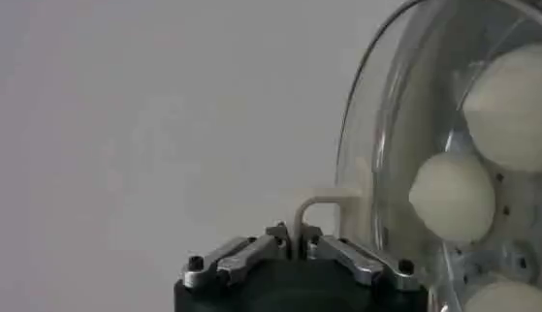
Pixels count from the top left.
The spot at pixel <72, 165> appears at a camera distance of 47.2 centimeters.
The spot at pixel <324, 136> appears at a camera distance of 47.5 centimeters.
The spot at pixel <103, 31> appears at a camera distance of 41.3 centimeters.
